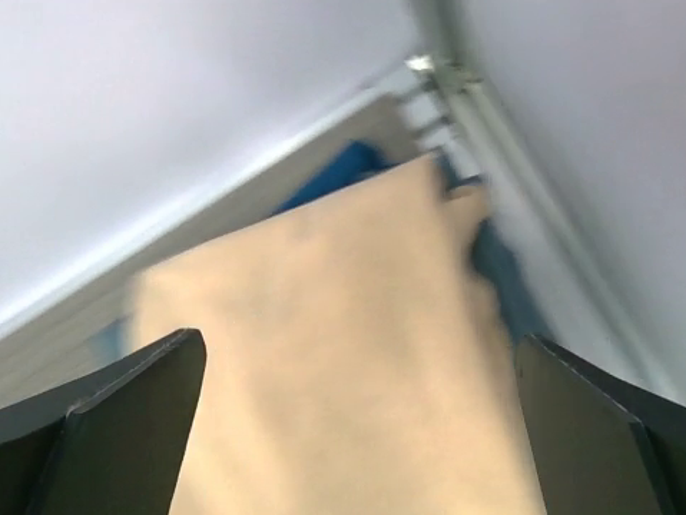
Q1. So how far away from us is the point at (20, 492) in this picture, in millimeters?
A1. 73 mm.

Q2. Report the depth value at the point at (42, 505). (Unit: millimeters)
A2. 77 mm.

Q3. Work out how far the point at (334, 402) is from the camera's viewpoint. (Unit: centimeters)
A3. 28.8 cm.

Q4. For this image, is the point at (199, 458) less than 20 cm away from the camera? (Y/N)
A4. N.

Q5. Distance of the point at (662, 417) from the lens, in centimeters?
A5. 8.6 cm.

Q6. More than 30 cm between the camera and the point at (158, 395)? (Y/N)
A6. N.

